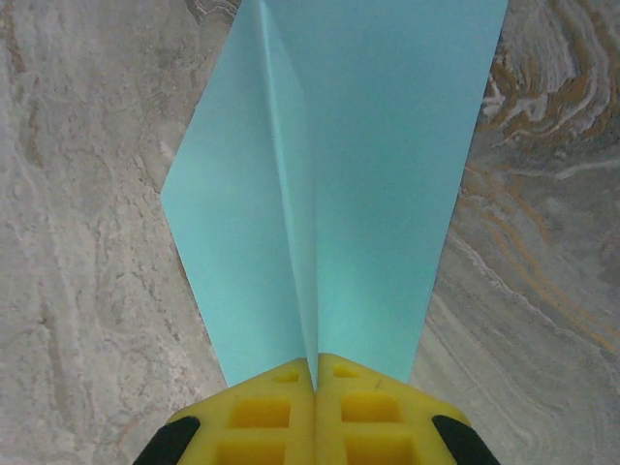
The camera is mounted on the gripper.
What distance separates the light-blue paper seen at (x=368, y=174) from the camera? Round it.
5 in
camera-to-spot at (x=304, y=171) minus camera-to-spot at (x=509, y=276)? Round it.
1 in
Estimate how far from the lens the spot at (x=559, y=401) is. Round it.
4 in
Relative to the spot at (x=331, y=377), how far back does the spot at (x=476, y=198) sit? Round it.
1 in
